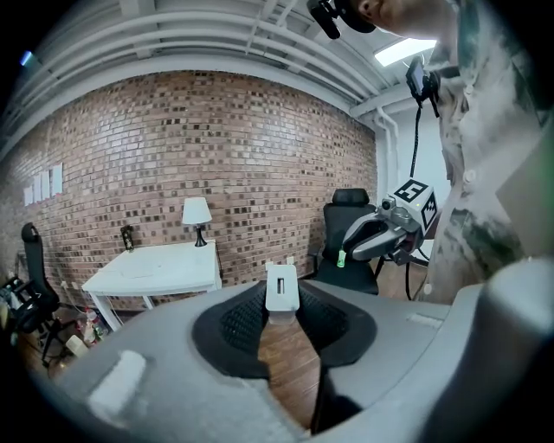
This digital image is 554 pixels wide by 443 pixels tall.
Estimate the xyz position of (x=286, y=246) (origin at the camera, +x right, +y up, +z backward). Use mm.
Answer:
(87, -274, -1307)

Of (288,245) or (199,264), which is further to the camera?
(288,245)

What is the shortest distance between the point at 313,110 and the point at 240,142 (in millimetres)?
946

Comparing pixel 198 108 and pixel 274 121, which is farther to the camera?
pixel 274 121

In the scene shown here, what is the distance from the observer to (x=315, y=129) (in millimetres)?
1228

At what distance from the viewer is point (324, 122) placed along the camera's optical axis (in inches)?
49.68

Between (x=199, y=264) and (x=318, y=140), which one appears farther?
(x=318, y=140)

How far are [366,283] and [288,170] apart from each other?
1.132 meters

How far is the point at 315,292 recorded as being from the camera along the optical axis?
0.081 metres

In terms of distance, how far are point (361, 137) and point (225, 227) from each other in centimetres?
217.8

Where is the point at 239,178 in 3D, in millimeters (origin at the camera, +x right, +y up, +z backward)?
(-312, 333, -1022)

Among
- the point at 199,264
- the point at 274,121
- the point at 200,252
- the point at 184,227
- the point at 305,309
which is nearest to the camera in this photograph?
the point at 305,309

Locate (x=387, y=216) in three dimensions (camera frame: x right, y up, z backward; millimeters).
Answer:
(218, 5, -216)

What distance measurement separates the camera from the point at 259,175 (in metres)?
1.083

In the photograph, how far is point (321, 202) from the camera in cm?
140.4

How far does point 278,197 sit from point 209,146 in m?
0.727

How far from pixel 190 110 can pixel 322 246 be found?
1.904 meters

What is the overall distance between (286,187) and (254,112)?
749 millimetres

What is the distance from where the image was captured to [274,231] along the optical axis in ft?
4.036

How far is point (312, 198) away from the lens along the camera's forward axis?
1.341 meters

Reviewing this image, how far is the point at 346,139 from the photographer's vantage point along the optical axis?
1438mm

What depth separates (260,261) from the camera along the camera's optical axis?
48.04 inches

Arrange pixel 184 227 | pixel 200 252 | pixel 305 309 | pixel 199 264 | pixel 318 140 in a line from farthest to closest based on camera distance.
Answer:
pixel 318 140 > pixel 184 227 > pixel 200 252 > pixel 199 264 > pixel 305 309
